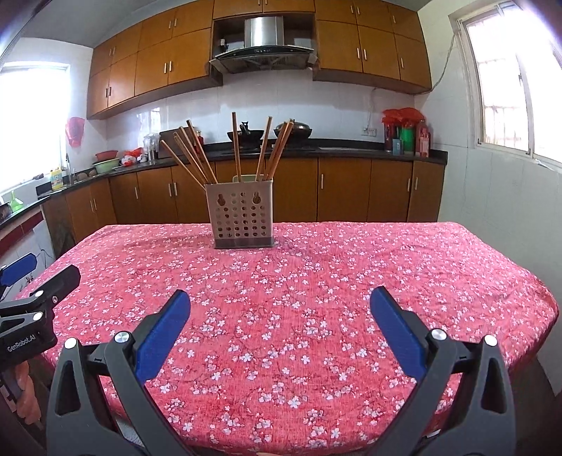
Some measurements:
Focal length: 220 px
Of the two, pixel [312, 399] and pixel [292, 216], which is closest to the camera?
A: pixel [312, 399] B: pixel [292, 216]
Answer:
A
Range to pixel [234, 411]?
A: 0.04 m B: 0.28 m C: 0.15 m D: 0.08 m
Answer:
C
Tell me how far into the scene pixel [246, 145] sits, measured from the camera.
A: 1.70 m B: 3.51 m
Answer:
A
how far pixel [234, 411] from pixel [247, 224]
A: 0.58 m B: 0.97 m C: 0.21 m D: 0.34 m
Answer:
D
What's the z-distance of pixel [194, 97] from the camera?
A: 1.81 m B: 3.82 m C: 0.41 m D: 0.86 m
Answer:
A
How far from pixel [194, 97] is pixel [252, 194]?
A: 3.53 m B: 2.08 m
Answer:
B
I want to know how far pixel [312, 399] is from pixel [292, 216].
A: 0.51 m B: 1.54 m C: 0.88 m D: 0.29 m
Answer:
B
